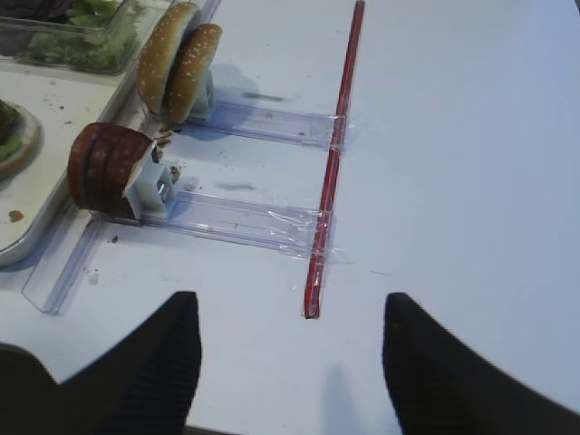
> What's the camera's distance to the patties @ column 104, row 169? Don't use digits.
Twenty-nine centimetres.
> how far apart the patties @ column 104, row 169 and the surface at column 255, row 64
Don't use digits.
Twenty-two centimetres.
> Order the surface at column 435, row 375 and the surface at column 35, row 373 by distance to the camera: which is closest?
The surface at column 435, row 375.
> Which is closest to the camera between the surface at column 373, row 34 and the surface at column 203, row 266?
The surface at column 203, row 266.
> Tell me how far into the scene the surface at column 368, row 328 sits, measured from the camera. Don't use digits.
Thirty centimetres.
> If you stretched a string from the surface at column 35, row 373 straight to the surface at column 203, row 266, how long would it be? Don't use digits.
Twelve centimetres.
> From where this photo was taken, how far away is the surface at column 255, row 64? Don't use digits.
Forty-five centimetres.
